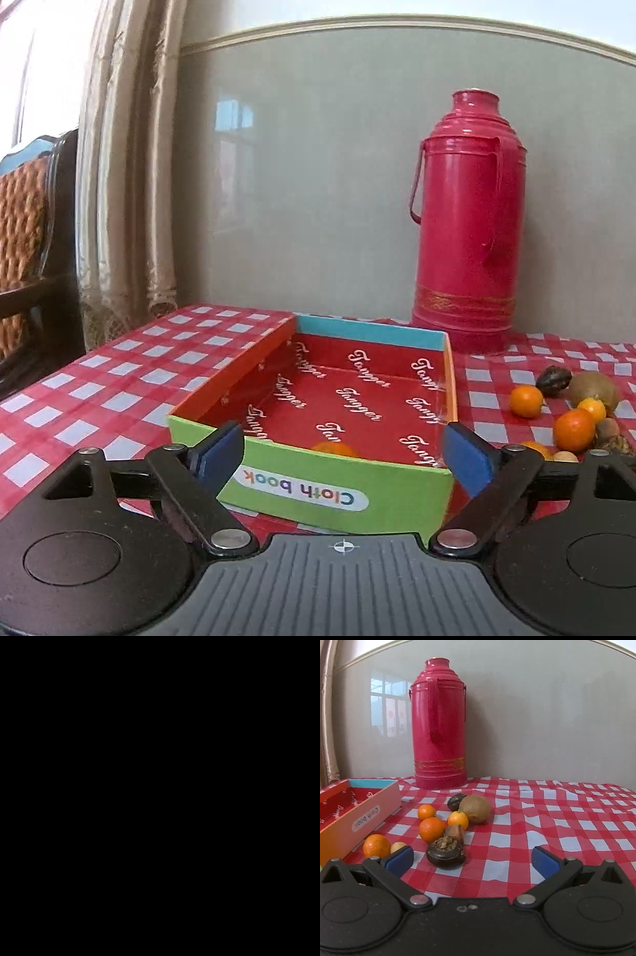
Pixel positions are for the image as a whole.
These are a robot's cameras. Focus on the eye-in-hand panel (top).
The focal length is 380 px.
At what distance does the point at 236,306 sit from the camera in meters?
0.73

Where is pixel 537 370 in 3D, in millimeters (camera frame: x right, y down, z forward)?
(269, 63, 418)

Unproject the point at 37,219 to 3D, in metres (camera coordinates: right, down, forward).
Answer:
(-0.611, -0.218, 0.652)

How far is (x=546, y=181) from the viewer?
524 mm

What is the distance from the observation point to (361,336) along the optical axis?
1.346ft

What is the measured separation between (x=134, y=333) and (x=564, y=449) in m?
0.55

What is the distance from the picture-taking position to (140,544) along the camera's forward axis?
54 millimetres

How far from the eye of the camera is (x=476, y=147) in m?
0.41

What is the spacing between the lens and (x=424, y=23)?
512mm

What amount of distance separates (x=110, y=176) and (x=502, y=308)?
669 millimetres

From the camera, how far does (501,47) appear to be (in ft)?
1.59

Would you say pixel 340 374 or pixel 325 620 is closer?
pixel 325 620

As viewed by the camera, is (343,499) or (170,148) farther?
(170,148)

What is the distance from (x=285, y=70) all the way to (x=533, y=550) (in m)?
0.75

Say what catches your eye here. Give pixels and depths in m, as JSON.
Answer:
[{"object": "curtain", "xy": [133, 185], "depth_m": 0.629}, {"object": "colourful open box", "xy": [303, 487], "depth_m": 0.192}]

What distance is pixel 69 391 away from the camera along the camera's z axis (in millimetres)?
343

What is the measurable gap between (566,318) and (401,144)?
0.41 metres
